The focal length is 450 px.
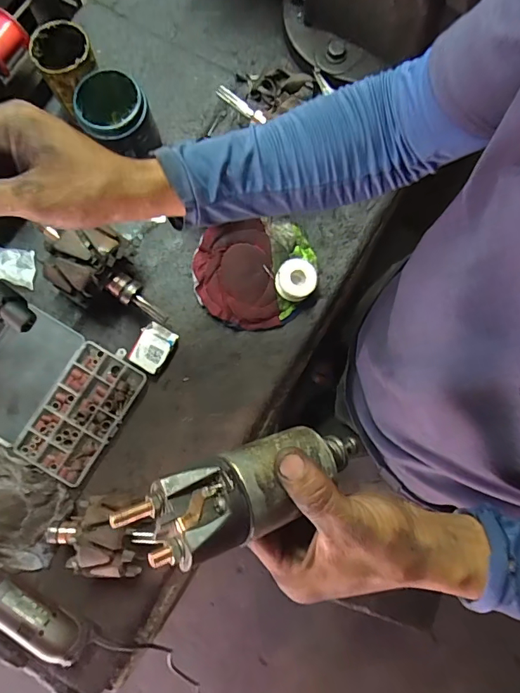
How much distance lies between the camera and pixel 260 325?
24.67 inches

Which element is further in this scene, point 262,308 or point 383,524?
point 262,308

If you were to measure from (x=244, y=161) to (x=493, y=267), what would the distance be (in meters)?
0.19

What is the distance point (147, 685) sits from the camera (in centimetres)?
131.2

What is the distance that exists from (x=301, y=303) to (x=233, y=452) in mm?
387

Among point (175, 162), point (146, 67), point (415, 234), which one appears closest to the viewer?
point (175, 162)

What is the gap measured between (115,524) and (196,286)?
42.5cm

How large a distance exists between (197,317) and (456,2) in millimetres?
507

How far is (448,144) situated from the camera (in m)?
0.34

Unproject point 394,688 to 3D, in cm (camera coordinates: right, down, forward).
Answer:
(40.4, 102.7, 133.5)

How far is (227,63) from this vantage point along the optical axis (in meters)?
0.70

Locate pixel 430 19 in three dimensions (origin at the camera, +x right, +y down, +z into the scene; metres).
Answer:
(0.211, -0.406, 0.551)

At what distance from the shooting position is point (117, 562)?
0.51m

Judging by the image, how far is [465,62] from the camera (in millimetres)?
286

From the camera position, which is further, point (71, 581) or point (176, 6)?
point (176, 6)

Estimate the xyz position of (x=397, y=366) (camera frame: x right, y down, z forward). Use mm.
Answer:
(137, 20, 444)

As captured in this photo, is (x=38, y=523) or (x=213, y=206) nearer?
(x=213, y=206)

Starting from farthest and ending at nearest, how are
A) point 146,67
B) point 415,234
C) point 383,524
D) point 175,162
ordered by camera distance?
point 415,234
point 146,67
point 175,162
point 383,524

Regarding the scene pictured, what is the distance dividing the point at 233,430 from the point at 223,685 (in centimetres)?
106.4

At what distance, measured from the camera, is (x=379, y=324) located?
1.707ft

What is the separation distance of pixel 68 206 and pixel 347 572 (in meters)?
0.29

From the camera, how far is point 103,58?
687 millimetres

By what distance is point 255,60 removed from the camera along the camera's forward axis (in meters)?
0.71
